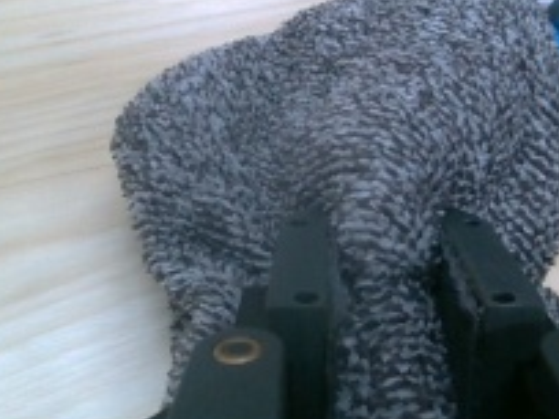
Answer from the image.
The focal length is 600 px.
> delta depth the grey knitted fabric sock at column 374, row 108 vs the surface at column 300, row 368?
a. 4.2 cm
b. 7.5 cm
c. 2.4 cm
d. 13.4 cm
c. 2.4 cm
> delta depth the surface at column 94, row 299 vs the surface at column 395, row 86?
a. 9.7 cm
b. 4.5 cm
b. 4.5 cm
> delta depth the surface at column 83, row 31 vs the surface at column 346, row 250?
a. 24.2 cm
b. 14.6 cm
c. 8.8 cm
c. 8.8 cm
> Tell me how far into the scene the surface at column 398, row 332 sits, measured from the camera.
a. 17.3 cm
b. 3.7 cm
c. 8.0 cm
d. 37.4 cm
c. 8.0 cm
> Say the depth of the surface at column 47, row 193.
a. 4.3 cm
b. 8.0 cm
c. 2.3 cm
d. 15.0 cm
d. 15.0 cm
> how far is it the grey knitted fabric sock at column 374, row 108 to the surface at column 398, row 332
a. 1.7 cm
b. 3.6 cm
b. 3.6 cm
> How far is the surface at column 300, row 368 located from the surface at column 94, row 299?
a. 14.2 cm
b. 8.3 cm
b. 8.3 cm
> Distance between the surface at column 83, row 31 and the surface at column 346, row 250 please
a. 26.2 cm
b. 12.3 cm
b. 12.3 cm
